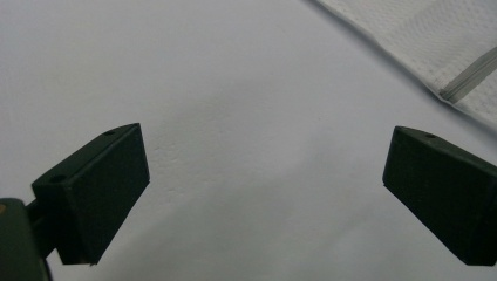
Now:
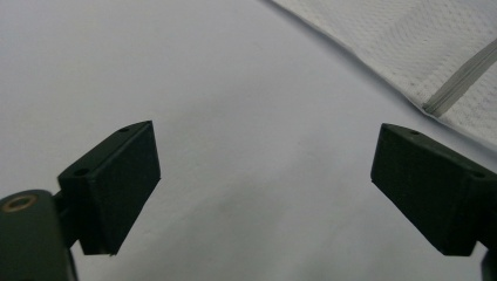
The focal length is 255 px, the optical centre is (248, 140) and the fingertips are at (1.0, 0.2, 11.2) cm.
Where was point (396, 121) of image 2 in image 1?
[412, 107]
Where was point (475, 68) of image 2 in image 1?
[491, 61]
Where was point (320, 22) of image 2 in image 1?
[343, 9]
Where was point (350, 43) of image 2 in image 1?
[371, 30]
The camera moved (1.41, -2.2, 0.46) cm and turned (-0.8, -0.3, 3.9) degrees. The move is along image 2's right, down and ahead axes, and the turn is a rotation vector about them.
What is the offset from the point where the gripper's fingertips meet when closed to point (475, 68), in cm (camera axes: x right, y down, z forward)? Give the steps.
In image 1: (491, 61)
Lens distortion: small
With the camera's turn undone = (491, 61) rotated by (0.8, 0.3, -3.9) degrees = (489, 40)
Disparity in y = 40 - 68 = -28 px
Pixels from centre = 40 - 140 = -100 px
Depth = (focal length * move down - pixels from centre * move ahead) / disparity = (255 * (-2.2) - (-100) * 0.46) / (-28) = (-561 - (-46)) / (-28) = -515 / (-28) = 18.4 cm
Right of the camera: about 16.5 cm
Down from the camera: about -5.3 cm
From the fingertips = (right, down, depth) - fingertips = (16.5, -5.3, 18.4) - (1.0, 0.2, 11.2) = (15.5, -5.5, 7.2) cm
Is that point where the fingertips would close? no
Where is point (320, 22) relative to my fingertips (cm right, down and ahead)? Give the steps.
In image 1: (343, 9)
Lens distortion: small
With the camera's turn undone = (343, 9) rotated by (0.8, 0.3, -3.9) degrees = (336, -2)
Disparity in y = -2 - 22 = -24 px
Pixels from centre = -2 - 140 = -142 px
Depth = (focal length * move down - pixels from centre * move ahead) / disparity = (255 * (-2.2) - (-142) * 0.46) / (-24) = (-561 - (-65.32)) / (-24) = -495.68 / (-24) = 20.7 cm
Right of the camera = (x - centre x) * depth / focal length = (320 - 248) * 20.7 / 255 = 5.8 cm
Down from the camera = (y - centre y) * depth / focal length = (22 - 140) * 20.7 / 255 = -9.6 cm
From the fingertips = (right, down, depth) - fingertips = (5.8, -9.6, 20.7) - (1.0, 0.2, 11.2) = (4.8, -9.8, 9.5) cm
Is that point where the fingertips would close? no
